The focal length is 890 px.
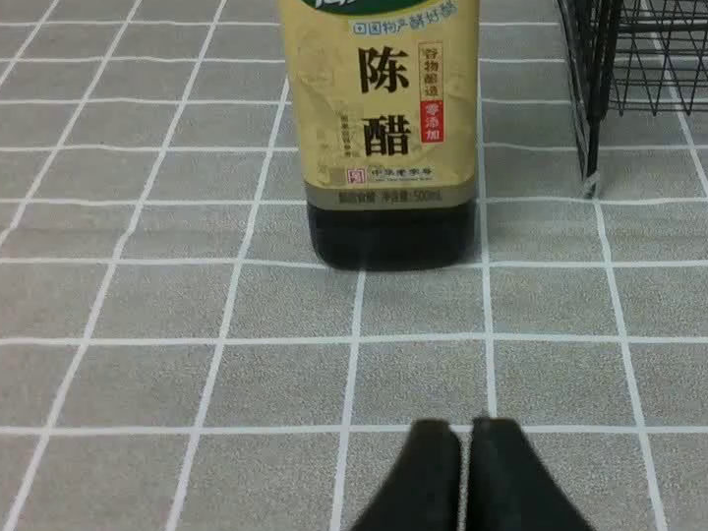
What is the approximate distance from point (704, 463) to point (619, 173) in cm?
15.1

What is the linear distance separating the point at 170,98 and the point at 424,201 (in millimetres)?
181

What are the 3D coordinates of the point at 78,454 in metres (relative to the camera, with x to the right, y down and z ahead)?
(-0.087, 0.060, 0.296)

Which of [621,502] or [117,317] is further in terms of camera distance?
[117,317]

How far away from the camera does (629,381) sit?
0.974ft

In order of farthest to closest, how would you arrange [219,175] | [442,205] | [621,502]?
[219,175] > [442,205] > [621,502]

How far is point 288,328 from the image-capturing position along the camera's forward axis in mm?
328

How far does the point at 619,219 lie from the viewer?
0.36 metres

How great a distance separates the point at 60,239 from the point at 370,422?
161 millimetres

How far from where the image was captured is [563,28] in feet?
1.54

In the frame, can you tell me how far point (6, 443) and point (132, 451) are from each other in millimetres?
41

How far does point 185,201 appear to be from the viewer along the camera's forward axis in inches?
15.34

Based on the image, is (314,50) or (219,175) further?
(219,175)

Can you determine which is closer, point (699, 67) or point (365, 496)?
point (365, 496)

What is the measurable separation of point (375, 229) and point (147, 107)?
168 mm

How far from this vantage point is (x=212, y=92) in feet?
1.49

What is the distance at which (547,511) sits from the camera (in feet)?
0.29

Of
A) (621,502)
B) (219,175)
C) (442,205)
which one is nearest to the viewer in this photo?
(621,502)

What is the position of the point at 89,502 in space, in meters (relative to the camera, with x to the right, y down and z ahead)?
(-0.080, 0.072, 0.281)

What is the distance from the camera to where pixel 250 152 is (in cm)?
41.2

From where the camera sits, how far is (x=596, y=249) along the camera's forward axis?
1.138 feet

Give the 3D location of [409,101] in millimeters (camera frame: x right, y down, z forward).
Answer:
(19, -55, 298)

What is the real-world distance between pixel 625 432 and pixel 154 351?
166 mm
